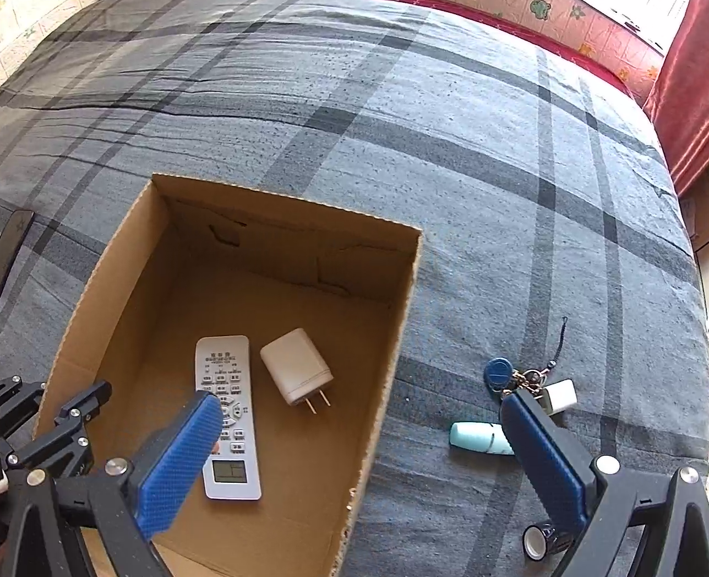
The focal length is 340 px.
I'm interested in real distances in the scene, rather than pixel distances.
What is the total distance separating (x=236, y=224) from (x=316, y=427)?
17.6 cm

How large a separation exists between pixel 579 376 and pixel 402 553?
0.246 meters

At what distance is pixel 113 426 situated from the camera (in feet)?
0.757

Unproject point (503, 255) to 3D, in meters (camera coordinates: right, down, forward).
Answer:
(0.164, -0.037, 0.347)

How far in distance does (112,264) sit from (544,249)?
432 millimetres

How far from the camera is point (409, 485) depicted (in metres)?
0.244

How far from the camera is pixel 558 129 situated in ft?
1.543

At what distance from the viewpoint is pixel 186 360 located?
0.276 metres

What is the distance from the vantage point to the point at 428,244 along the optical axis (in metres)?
0.342

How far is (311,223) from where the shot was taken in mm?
232

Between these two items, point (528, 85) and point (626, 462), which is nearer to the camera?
point (626, 462)

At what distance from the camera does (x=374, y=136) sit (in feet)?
1.353

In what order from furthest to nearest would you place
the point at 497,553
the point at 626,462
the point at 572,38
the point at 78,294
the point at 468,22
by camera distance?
the point at 572,38
the point at 468,22
the point at 78,294
the point at 626,462
the point at 497,553

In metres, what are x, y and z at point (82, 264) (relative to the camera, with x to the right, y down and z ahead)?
(-0.326, -0.030, 0.309)

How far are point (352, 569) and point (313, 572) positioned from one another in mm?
32

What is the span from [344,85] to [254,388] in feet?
1.476

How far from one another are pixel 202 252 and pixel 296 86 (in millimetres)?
323

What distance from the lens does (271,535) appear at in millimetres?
217

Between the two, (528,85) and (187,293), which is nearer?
(187,293)

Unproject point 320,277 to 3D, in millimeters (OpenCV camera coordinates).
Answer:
(-30, -10, 297)

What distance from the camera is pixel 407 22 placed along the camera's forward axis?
1.874 feet

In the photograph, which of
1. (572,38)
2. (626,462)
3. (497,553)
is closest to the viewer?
(497,553)

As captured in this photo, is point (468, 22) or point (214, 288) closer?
point (214, 288)
